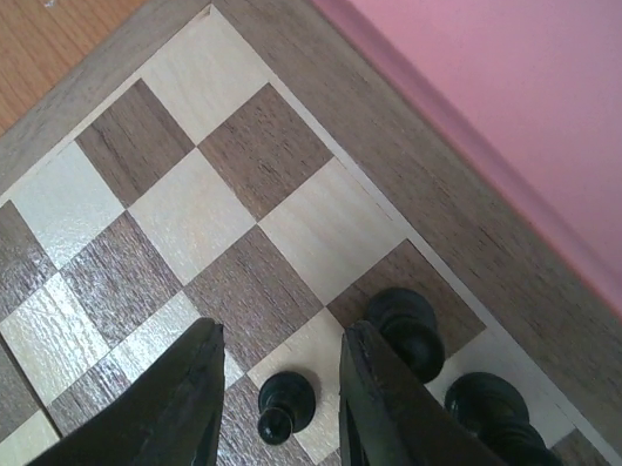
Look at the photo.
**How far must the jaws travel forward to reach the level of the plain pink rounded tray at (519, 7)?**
Approx. 0.090 m.

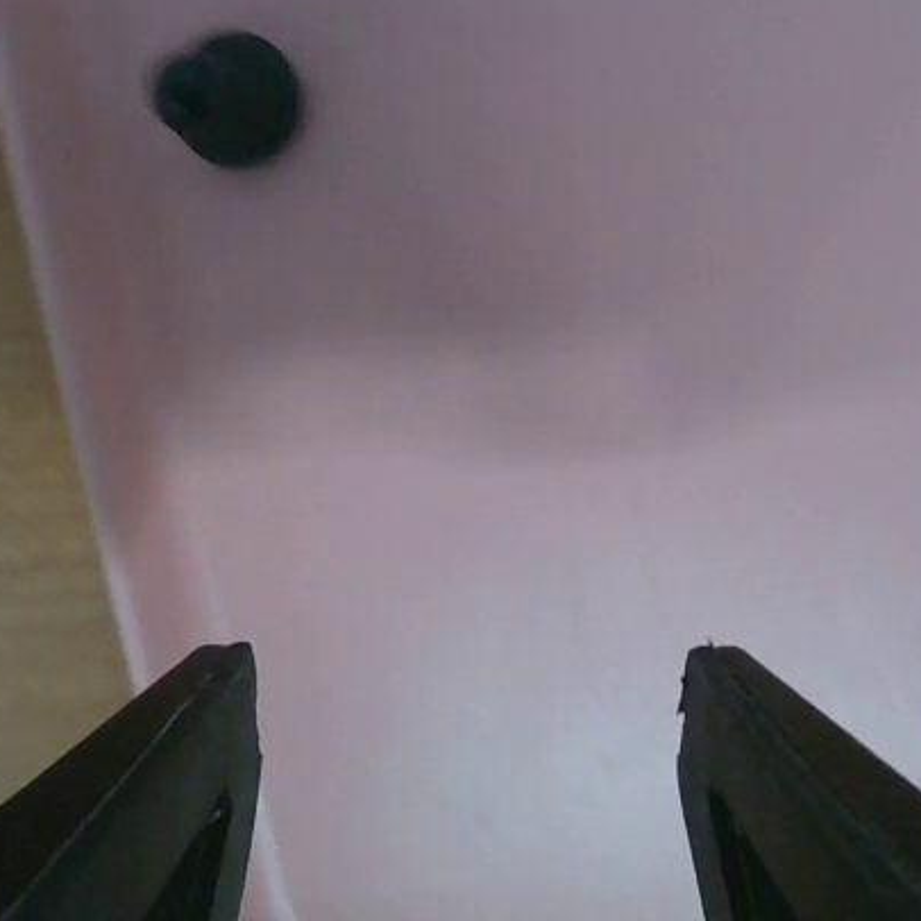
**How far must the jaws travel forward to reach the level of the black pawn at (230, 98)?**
Approx. 0.023 m.

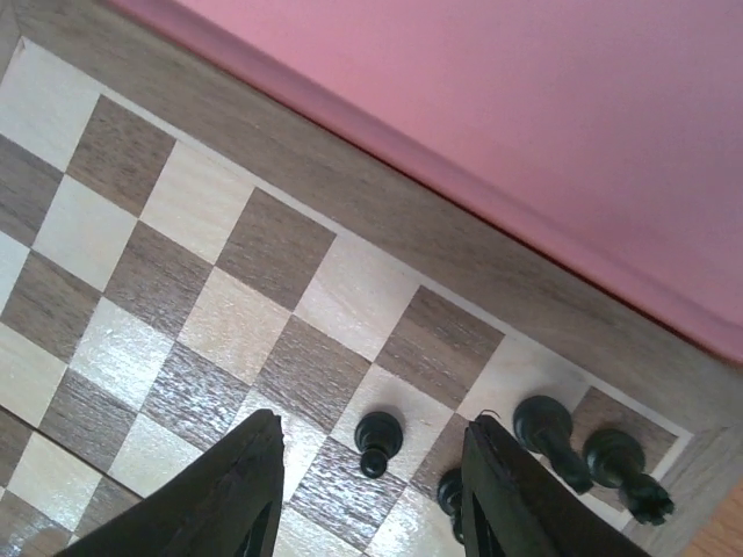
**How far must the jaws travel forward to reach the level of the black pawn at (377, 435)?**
Approx. 0.033 m.

